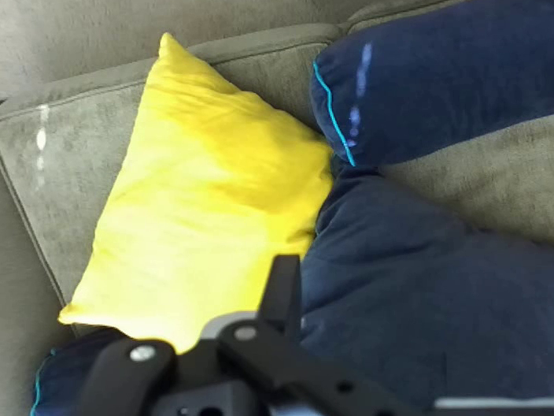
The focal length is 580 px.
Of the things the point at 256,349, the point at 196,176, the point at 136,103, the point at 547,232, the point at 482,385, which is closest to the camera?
the point at 256,349

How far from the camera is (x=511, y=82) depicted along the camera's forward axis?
2.135ft

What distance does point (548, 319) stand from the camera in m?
0.672

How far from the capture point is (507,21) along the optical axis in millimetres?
630

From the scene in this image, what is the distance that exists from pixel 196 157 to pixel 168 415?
2.165ft

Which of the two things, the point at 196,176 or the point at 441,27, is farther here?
the point at 196,176

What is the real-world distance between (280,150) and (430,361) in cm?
32.4

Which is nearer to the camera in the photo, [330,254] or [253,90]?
[330,254]

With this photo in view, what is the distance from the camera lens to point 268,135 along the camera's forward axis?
765mm

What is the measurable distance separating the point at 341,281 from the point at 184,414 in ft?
1.900

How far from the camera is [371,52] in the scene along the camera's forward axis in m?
0.677

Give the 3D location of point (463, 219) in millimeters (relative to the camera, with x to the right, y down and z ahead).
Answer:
(278, 17, 837)

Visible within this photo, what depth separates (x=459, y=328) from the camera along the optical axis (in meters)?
0.644

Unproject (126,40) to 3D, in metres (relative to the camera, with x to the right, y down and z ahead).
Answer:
(-0.334, -0.377, 1.349)

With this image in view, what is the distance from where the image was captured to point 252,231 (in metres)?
0.739

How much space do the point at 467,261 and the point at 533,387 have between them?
159 mm

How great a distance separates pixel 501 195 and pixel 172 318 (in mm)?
496

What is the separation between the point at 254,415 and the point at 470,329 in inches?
22.80

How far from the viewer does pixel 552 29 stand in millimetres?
615

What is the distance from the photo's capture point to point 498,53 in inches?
25.14

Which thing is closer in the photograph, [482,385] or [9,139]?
[482,385]

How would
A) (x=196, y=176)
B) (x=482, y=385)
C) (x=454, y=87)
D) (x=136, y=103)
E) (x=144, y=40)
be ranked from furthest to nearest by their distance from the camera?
1. (x=144, y=40)
2. (x=136, y=103)
3. (x=196, y=176)
4. (x=454, y=87)
5. (x=482, y=385)

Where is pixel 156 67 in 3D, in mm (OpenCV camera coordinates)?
(-161, -191, 810)
